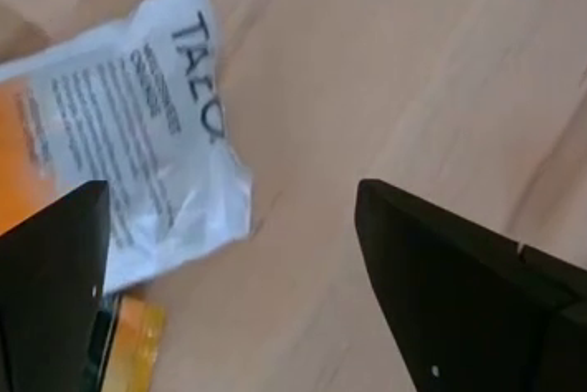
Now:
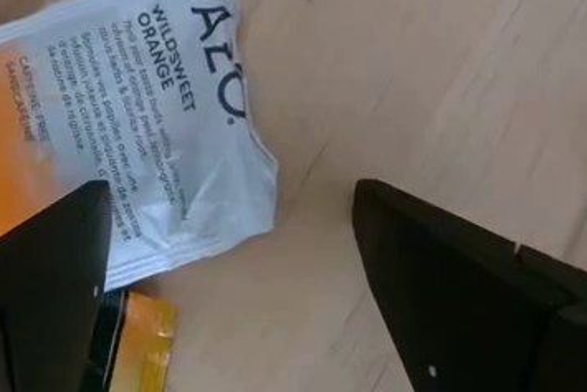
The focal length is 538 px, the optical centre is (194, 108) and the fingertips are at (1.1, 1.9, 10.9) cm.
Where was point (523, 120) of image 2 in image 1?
[459, 149]
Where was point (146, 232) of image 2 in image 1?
[138, 240]
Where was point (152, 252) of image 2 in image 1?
[143, 258]
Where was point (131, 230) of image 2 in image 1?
[124, 240]
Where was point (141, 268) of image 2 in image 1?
[133, 273]
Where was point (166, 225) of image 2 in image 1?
[154, 234]
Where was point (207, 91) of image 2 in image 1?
[191, 117]
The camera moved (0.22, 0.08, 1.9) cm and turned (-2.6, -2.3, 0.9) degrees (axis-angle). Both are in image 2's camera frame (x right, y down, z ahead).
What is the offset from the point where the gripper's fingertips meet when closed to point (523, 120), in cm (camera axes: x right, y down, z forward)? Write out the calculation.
Match in image 1: (459, 149)
Lens distortion: small
Corrected for the turn = (459, 149) rotated by (2.6, 2.3, -0.9) degrees = (486, 121)
Disparity in x = 486 - 523 = -37 px
Pixels from centre = 486 - 194 = 292 px
Depth = (focal length * move right - pixels from centre * move ahead) / disparity = (538 * 0.22 - 292 * 1.9) / (-37) = (118.36 - 554.8) / (-37) = -436.44 / (-37) = 11.8 cm
Right of the camera = (x - centre x) * depth / focal length = (523 - 194) * 11.8 / 538 = 7.2 cm
Down from the camera = (y - centre y) * depth / focal length = (120 - 108) * 11.8 / 538 = 0.3 cm
Offset = (right, down, depth) - fingertips = (7.2, 0.3, 11.8) - (1.1, 1.9, 10.9) = (6.1, -1.6, 0.9) cm
Would closing now pinch that exact spot? no
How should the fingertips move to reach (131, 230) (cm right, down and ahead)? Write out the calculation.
Match in image 1: (124, 240)
Lens distortion: small
Corrected for the turn = (124, 240) rotated by (2.6, 2.3, -0.9) degrees = (148, 215)
Disparity in x = 148 - 131 = 17 px
Pixels from centre = 148 - 194 = -46 px
Depth = (focal length * move right - pixels from centre * move ahead) / disparity = (538 * 0.22 - (-46) * 1.9) / 17 = (118.36 - (-87.4)) / 17 = 205.76 / 17 = 12.1 cm
Right of the camera = (x - centre x) * depth / focal length = (131 - 194) * 12.1 / 538 = -1.4 cm
Down from the camera = (y - centre y) * depth / focal length = (230 - 108) * 12.1 / 538 = 2.7 cm
Offset = (right, down, depth) - fingertips = (-1.4, 2.7, 12.1) - (1.1, 1.9, 10.9) = (-2.5, 0.8, 1.2) cm
Would closing now pinch that exact spot? maybe
